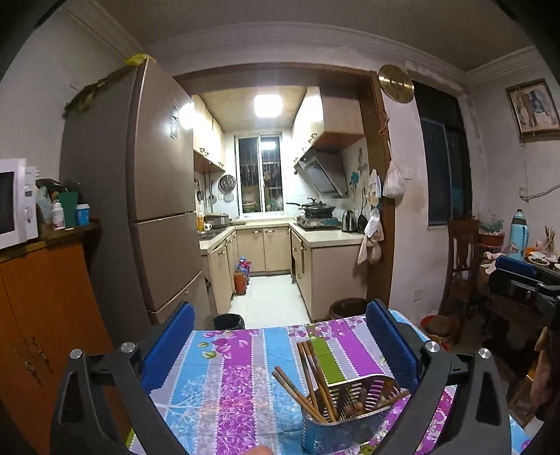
From the viewpoint of this photo, the spot at pixel (432, 177) is 1.41m away.
The camera is separated from the spot at pixel (434, 183) by 1.43m.
Looking through the camera, the spot at pixel (265, 243) is about 3.14m away.
The spot at pixel (334, 104) appears at a camera distance of 1.49m.
The difference in camera distance, the spot at pixel (267, 158) minus the spot at pixel (282, 385), is 3.26m.
The straight-line distance between the spot at pixel (267, 158) and the spot at pixel (282, 385) is 3.61m.
